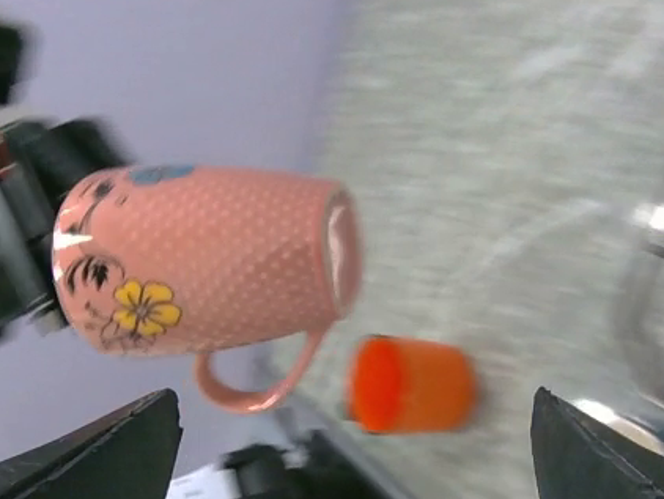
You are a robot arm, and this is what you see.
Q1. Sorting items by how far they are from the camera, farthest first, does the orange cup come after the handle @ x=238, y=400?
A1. no

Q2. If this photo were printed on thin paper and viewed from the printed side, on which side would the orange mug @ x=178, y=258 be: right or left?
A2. left

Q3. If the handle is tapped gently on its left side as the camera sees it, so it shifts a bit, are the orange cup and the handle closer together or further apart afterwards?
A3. closer together

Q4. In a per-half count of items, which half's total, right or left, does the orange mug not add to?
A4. right

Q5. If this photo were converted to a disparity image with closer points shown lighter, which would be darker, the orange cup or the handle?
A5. the orange cup

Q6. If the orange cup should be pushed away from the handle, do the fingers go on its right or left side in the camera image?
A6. left

